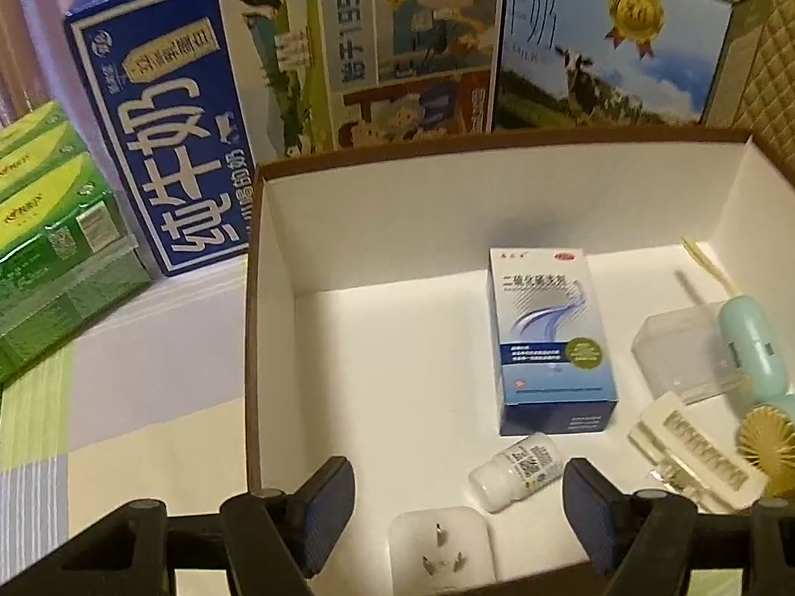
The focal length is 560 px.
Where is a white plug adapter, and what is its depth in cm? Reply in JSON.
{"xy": [441, 551], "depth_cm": 25.5}
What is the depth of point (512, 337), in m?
0.32
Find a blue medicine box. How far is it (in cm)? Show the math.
Pixel: (552, 340)
Edges: (496, 344), (605, 335)
Span in the image = √((605 - 496)² + (344 - 335)²) = 109 px
Actual span ≈ 6.6 cm
Depth = focal length × actual span / span in the image = 560 × 6.6 / 109 = 33.9 cm
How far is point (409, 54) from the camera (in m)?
0.34
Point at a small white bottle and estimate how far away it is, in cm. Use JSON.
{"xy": [518, 465], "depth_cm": 28.9}
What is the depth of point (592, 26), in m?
0.39
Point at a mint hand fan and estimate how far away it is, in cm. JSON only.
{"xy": [772, 411], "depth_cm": 27.8}
